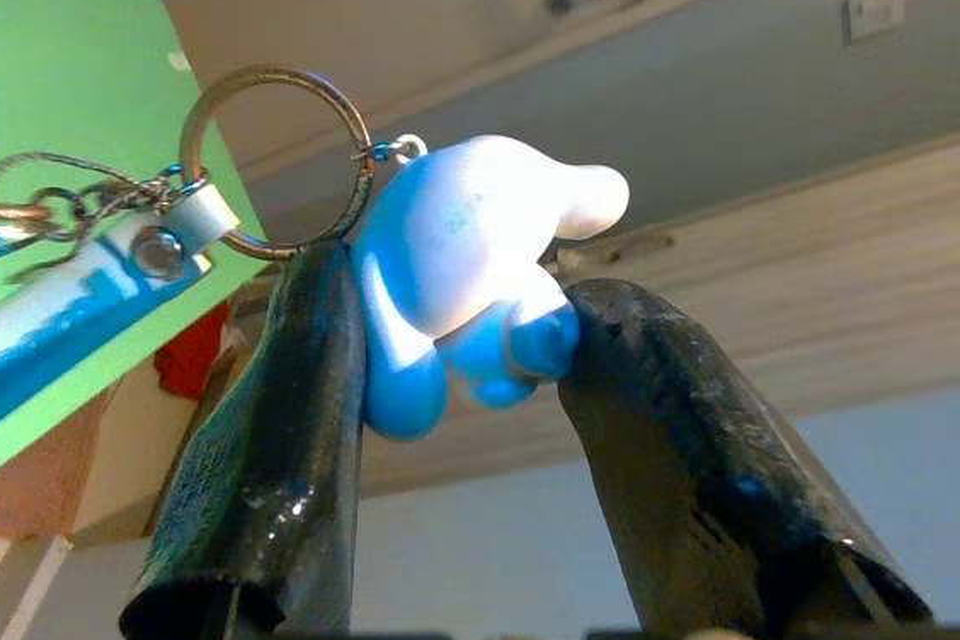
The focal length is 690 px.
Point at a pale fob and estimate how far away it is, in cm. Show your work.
Location: (458, 298)
Endpoints: (413, 437), (520, 142)
Size in pixels = sqrt((520 - 413)**2 + (437 - 142)**2) = 314 px
True size ~ 4.6 cm
Depth = focal length * true size / size in pixels = 690 * 4.6 / 314 = 10.1 cm
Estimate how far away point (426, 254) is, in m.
0.093
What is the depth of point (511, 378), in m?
0.094
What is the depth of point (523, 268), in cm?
9.6
